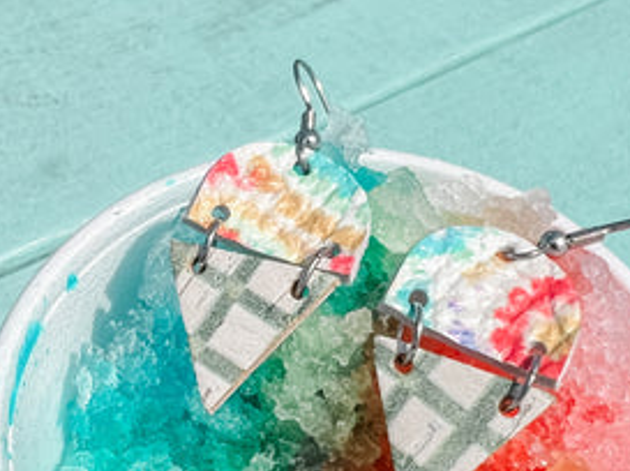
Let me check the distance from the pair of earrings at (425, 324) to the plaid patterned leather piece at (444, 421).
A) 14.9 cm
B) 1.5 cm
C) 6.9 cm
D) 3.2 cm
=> B
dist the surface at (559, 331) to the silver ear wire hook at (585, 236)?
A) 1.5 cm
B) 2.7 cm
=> A
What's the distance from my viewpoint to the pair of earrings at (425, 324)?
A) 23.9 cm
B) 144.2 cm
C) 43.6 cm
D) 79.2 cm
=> A
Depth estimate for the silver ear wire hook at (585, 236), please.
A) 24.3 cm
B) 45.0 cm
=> A
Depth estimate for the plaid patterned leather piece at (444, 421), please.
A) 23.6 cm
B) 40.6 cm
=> A
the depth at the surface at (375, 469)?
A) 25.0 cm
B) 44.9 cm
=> A
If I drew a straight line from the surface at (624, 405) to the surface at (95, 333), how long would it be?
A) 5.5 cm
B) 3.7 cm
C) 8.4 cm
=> C
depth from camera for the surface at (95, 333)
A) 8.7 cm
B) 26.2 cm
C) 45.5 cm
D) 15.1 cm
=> B
